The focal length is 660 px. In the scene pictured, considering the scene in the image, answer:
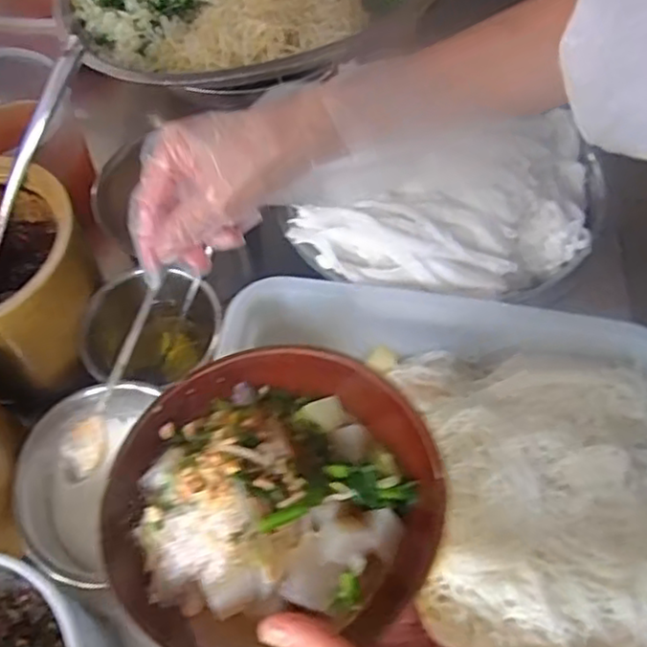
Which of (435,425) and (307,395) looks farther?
(435,425)

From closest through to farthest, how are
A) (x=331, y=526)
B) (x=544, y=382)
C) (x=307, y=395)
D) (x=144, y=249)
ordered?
(x=331, y=526) < (x=144, y=249) < (x=307, y=395) < (x=544, y=382)

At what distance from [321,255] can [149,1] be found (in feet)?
1.095

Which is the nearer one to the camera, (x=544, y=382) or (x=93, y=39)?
(x=544, y=382)

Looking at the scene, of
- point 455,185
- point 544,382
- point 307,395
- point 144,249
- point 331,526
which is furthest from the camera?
point 455,185

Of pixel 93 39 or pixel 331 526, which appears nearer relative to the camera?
pixel 331 526

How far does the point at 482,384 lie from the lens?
0.531 m

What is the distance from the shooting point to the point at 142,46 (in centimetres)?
63.0

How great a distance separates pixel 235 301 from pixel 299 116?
187 mm

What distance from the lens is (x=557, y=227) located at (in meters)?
0.582

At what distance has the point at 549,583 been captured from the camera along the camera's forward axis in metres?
0.458

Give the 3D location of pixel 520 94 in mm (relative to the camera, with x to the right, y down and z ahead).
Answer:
(122, -144, 410)

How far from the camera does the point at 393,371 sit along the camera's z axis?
1.877ft

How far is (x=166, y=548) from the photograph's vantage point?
0.362m

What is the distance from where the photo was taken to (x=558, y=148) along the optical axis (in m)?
0.621

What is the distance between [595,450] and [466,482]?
0.085m

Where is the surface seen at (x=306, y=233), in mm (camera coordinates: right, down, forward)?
(-15, -78, 555)

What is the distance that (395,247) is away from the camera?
542 mm

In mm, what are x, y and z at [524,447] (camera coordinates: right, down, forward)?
(132, 79, 476)

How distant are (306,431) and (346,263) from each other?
7.08 inches

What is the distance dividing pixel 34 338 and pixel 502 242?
0.405 m

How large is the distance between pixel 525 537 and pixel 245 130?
313 millimetres

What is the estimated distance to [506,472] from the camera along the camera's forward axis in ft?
1.525
